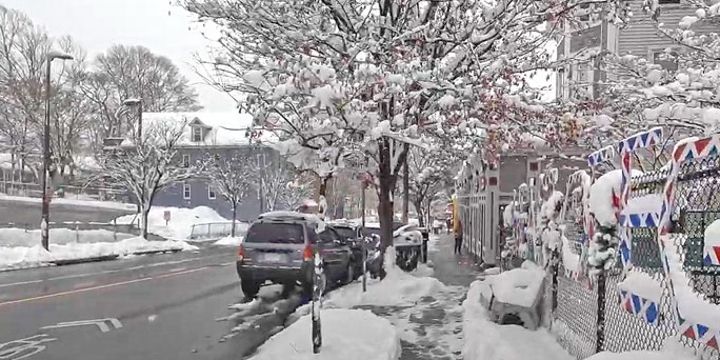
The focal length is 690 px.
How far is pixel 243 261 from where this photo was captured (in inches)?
570

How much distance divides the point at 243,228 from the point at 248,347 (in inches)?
1664

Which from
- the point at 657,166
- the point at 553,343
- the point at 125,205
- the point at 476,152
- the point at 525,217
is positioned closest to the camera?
the point at 657,166

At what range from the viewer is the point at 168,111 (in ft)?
224

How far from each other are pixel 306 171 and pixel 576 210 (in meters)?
7.20

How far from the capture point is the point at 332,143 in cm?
1235

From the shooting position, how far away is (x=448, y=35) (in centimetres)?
1260

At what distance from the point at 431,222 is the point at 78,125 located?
35.3m

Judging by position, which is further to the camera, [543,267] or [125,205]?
[125,205]

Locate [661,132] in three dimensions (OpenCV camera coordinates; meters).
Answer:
(2.22, -0.35, 5.03)

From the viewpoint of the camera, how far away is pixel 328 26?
12.6 meters

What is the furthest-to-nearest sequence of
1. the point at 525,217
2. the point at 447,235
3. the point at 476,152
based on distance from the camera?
1. the point at 447,235
2. the point at 476,152
3. the point at 525,217

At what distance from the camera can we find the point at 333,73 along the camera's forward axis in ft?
33.9

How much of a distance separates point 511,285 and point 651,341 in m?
3.64

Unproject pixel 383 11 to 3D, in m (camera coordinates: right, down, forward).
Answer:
(0.45, -3.17, 13.02)

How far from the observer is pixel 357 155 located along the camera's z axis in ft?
46.4

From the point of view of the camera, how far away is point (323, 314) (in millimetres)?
9921

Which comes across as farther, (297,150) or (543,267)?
(297,150)

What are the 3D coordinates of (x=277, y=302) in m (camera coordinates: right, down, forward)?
(-1.64, 2.44, 13.83)

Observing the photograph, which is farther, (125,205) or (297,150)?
(125,205)

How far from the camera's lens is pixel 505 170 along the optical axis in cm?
2236

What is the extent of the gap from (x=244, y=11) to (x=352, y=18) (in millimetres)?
1986

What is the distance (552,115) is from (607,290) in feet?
21.9
